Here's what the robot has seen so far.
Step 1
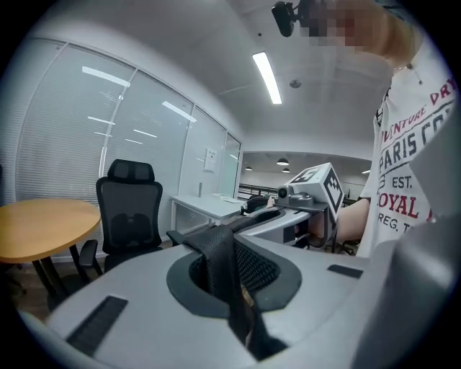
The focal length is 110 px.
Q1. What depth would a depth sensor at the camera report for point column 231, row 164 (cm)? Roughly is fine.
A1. 279 centimetres

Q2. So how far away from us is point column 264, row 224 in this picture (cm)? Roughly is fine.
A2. 12 centimetres

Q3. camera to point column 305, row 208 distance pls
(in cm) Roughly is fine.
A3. 13 centimetres

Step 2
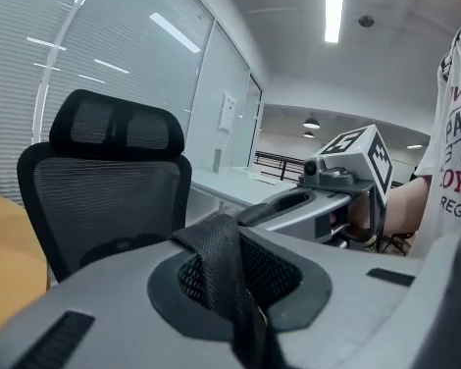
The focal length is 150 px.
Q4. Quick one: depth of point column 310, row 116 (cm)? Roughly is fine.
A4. 358 centimetres

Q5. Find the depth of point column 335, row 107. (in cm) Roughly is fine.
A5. 213 centimetres

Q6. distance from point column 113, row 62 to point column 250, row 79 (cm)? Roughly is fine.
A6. 197 centimetres

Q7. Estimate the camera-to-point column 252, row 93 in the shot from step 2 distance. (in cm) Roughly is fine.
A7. 215 centimetres

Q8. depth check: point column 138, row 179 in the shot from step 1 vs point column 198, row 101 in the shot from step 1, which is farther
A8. Point column 198, row 101 in the shot from step 1

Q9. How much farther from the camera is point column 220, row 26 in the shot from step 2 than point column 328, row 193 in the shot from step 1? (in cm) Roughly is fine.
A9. 83 centimetres

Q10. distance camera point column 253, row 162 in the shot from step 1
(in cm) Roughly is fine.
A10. 427 centimetres

